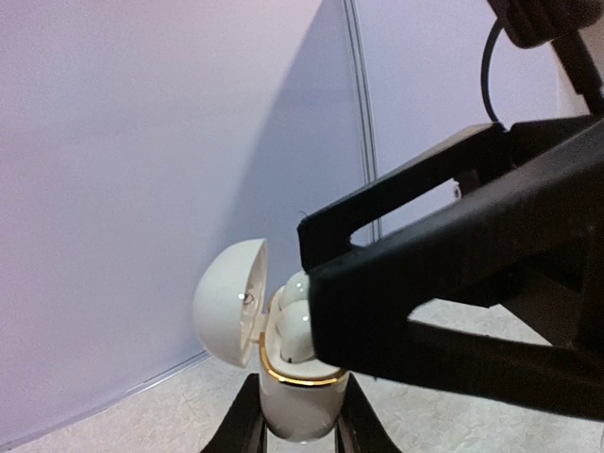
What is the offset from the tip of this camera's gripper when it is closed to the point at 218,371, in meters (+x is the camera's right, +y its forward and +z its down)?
(-0.161, 0.484, 0.243)

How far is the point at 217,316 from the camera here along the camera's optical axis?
7.3 centimetres

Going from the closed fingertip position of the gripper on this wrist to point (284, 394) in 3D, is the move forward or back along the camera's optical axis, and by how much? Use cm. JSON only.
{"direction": "back", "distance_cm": 3.0}

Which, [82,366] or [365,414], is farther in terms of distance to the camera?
[82,366]

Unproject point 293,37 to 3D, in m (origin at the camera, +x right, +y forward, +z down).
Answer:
(-0.014, 0.709, -0.458)

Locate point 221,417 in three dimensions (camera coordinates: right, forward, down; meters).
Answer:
(-0.131, 0.461, 0.328)

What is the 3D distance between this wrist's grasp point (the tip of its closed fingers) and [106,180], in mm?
531

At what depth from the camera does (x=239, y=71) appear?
62.7cm

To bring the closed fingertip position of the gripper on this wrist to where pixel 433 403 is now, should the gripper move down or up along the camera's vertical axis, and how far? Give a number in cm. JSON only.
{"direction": "down", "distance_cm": 23.6}

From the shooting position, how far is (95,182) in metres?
0.473

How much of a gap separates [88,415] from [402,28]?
3.832ft

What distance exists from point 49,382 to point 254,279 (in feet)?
2.099

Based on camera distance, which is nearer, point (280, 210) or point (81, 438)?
point (81, 438)

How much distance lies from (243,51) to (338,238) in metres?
0.667

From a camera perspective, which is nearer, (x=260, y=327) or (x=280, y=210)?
(x=260, y=327)

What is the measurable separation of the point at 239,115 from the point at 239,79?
80 millimetres

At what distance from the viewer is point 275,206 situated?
0.745 m

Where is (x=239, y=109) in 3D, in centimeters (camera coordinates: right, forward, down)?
(-12.7, 64.4, -23.9)

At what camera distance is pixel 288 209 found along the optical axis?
77.2 cm

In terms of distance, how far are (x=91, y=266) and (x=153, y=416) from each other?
289mm

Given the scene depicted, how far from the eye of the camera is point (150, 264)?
560 mm

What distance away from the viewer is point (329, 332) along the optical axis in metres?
0.047

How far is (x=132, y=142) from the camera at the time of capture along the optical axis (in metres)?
0.507

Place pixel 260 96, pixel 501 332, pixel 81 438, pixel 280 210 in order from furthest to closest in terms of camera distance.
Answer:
1. pixel 280 210
2. pixel 260 96
3. pixel 501 332
4. pixel 81 438

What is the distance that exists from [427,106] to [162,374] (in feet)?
2.962

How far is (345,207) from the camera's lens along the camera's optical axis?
0.088 m

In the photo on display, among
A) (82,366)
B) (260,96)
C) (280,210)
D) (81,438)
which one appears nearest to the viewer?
(81,438)
